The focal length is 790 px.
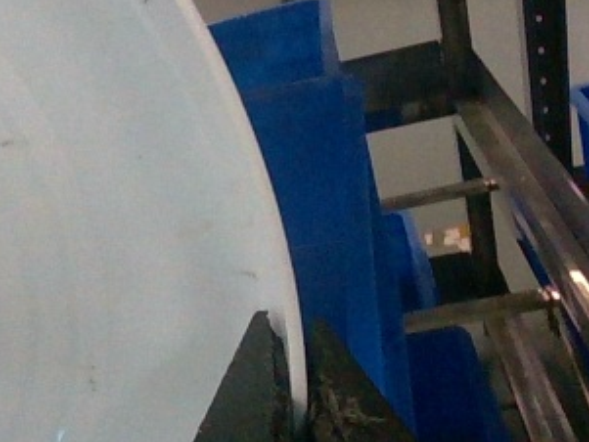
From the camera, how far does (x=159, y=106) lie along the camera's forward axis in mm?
96

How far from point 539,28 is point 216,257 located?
102.3cm

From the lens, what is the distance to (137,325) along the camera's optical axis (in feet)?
0.365

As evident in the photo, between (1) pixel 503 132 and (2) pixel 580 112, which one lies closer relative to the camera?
(1) pixel 503 132

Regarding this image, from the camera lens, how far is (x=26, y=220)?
11.4 centimetres

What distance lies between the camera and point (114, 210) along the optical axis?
10.7cm

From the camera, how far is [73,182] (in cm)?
11.1

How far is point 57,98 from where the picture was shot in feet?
0.344

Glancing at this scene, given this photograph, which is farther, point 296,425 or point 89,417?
point 89,417

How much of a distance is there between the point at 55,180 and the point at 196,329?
0.031 m

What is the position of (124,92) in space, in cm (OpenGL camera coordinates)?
(-2.2, 1.6, -9.9)

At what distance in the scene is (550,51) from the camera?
1.054 meters

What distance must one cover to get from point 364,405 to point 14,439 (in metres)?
0.069

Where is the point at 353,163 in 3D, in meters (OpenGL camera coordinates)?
(0.040, 0.041, -0.559)

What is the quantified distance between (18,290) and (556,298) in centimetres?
69.8

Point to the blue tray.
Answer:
(329, 204)

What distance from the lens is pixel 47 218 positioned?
114mm
